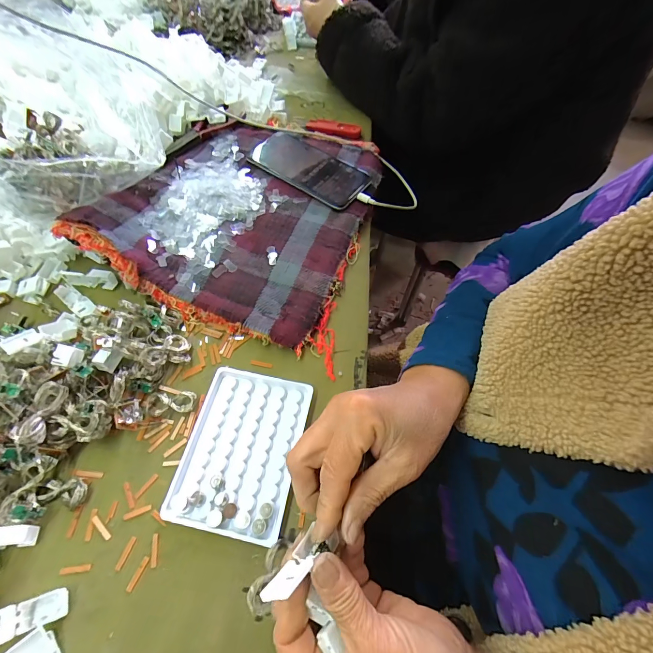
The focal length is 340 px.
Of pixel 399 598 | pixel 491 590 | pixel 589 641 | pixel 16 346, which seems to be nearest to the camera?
pixel 589 641

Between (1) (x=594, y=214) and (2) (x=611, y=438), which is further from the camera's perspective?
(1) (x=594, y=214)

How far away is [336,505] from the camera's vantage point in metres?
0.20

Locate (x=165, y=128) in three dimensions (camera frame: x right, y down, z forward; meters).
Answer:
(-0.238, -0.293, 0.501)

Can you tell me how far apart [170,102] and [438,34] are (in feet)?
1.31

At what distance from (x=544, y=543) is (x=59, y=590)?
33.4 centimetres

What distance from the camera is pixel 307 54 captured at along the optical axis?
0.70m

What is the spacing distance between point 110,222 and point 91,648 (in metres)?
0.37

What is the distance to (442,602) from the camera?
12.35 inches

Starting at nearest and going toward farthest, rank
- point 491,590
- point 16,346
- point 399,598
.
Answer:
point 399,598 → point 491,590 → point 16,346

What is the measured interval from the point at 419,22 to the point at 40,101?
0.61m

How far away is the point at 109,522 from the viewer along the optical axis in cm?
26.7

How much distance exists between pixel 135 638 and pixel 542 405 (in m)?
0.32

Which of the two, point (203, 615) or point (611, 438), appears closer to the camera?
point (611, 438)

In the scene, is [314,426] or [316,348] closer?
[314,426]

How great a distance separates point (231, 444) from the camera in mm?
294

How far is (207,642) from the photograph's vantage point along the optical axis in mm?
234

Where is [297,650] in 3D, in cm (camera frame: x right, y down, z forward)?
(-1.6, 17.8, 18.6)

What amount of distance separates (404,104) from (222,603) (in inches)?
25.46

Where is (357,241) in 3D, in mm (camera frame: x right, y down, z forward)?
(38, -103, 410)

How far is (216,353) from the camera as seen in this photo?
0.34 metres

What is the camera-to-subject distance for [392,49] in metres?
0.52

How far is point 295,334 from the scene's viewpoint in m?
0.34
